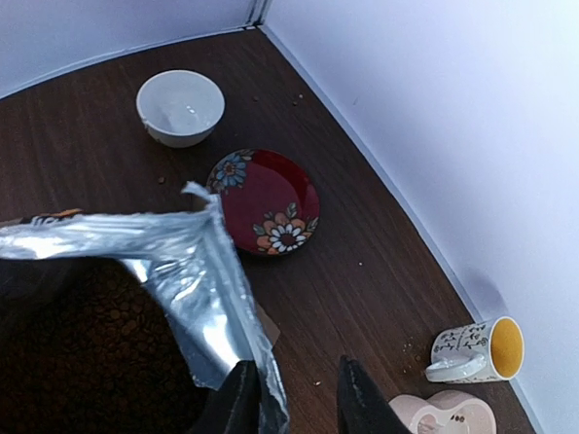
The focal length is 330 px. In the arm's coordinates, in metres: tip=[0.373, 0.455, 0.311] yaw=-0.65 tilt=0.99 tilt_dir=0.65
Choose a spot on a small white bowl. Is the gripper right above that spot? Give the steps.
Small white bowl: at (181, 103)
Where the gripper would land: (202, 369)
Gap right in the picture ≈ -0.073 m
Gap up in the picture ≈ 0.345 m
Picture right, in the arm's axes = (cos(yaw), sin(yaw)) = (cos(-0.65), sin(-0.65)) = (0.796, -0.605)
Picture up, in the arm's axes = (-sin(yaw), cos(yaw)) = (0.605, 0.796)
Move = gap right * picture right + gap up * picture up = -0.073 * (0.796, -0.605) + 0.345 * (0.605, 0.796) = (0.151, 0.319) m
Target = tip + move = (0.373, 0.455) + (0.151, 0.319) = (0.524, 0.774) m
Length of the move = sqrt(0.151^2 + 0.319^2) = 0.353 m
Lined up (within 0.02 m)? 0.353 >= 0.02, so no
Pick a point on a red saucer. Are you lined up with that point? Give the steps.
Red saucer: at (270, 198)
Where the gripper would land: (202, 369)
Gap right in the picture ≈ 0.073 m
Gap up in the picture ≈ 0.228 m
Picture right, in the arm's axes = (cos(yaw), sin(yaw)) = (cos(-0.65), sin(-0.65)) = (0.796, -0.605)
Picture up, in the arm's axes = (-sin(yaw), cos(yaw)) = (0.605, 0.796)
Move = gap right * picture right + gap up * picture up = 0.073 * (0.796, -0.605) + 0.228 * (0.605, 0.796) = (0.196, 0.137) m
Target = tip + move = (0.373, 0.455) + (0.196, 0.137) = (0.569, 0.592) m
Length of the move = sqrt(0.196^2 + 0.137^2) = 0.239 m
Lined up (within 0.02 m)? 0.239 >= 0.02, so no
